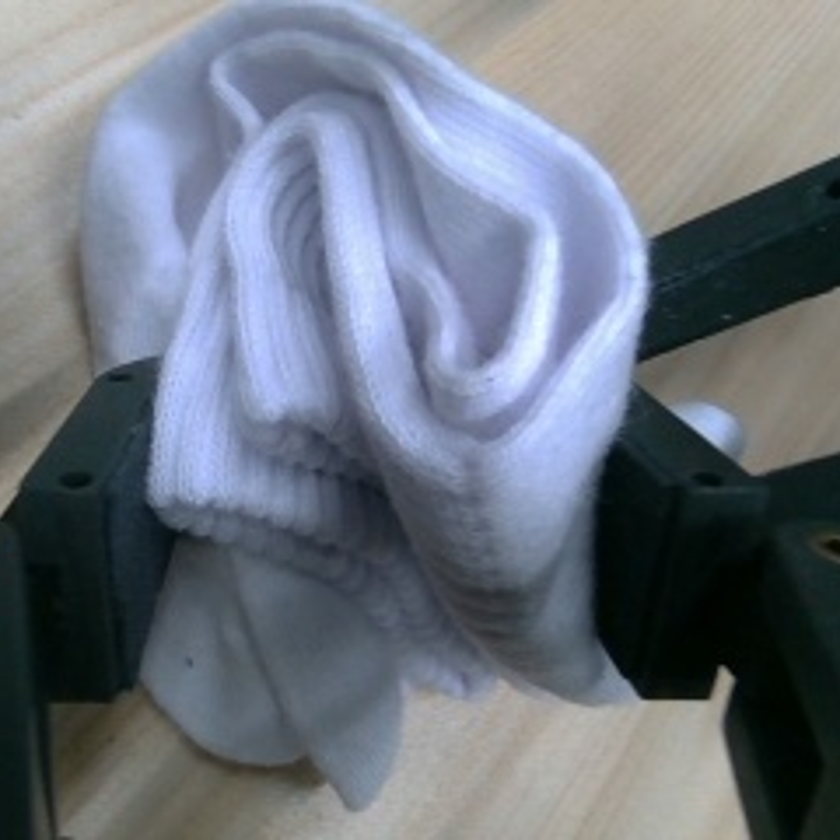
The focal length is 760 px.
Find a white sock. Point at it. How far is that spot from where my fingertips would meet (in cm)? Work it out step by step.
Where the fingertips would meet: pixel (375, 433), depth ≈ 11.2 cm
White sock: pixel (362, 236), depth ≈ 8.4 cm
Forward = object depth − fingertip depth = 8.4 − 11.2 = -2.8 cm
Right of the fingertips ≈ -0.4 cm
Down from the fingertips ≈ -2.2 cm
Distance = √(forward² + right² + down²) = √((-2.8)² + (-0.4)² + (-2.2)²) = 3.6 cm
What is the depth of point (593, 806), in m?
0.126
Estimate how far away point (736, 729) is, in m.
0.070
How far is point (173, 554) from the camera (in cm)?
9.1
